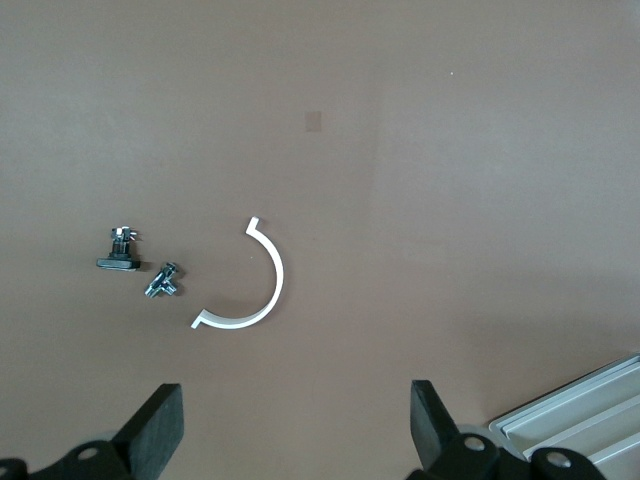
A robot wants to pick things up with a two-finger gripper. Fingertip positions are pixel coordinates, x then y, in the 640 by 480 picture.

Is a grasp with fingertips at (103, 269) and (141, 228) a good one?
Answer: No

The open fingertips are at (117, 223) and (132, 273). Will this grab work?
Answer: Yes

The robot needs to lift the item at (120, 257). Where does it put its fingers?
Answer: [[112, 220], [131, 276]]

